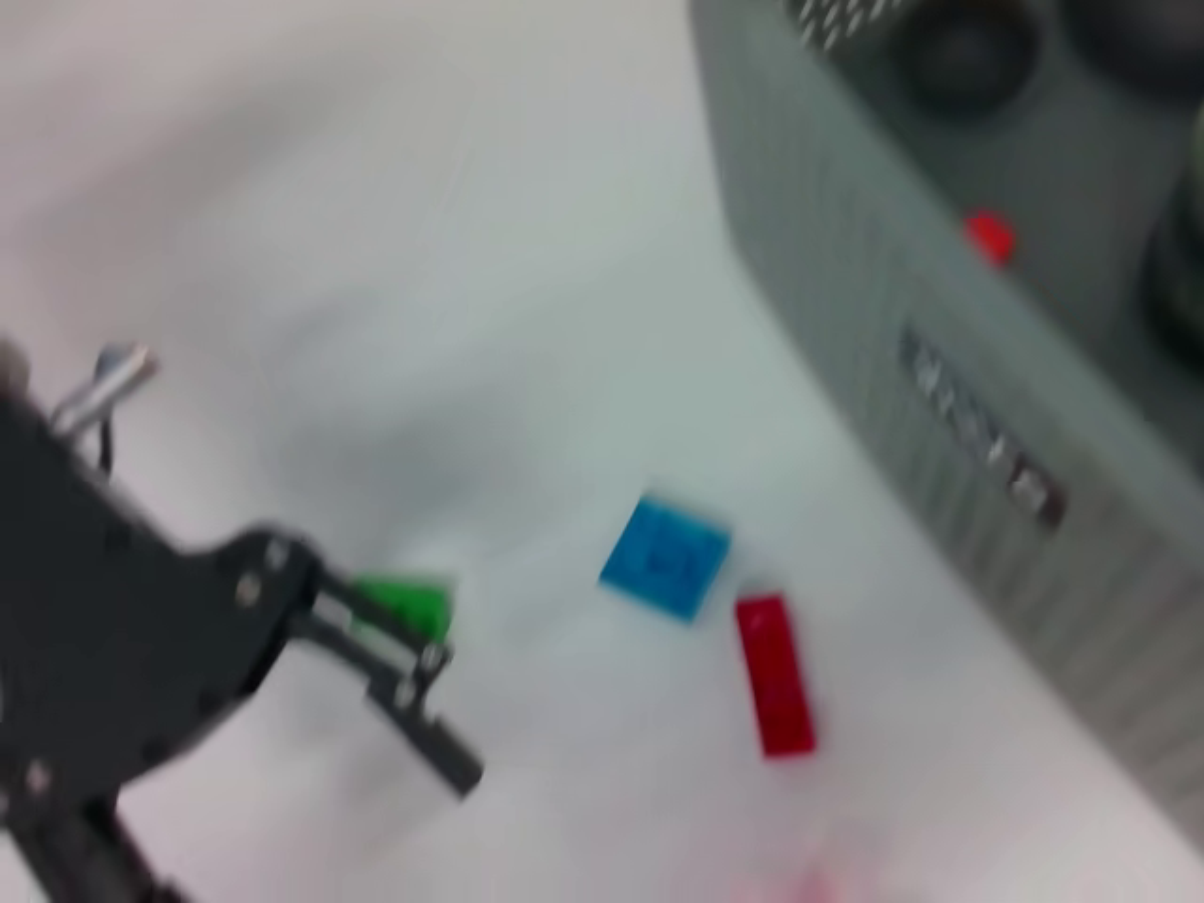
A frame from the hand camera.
How far should the jaws open to grab the red block seen at (779, 695)? Use a full sentence. The red block seen at (779, 695) measures 15 millimetres across.
i need the depth for the red block seen at (779, 695)
Use a full sentence. From the viewpoint of this photo, the red block seen at (779, 695) is 340 millimetres away.
I need the length of the red block seen at (779, 695). Use a full sentence. The length of the red block seen at (779, 695) is about 47 millimetres.
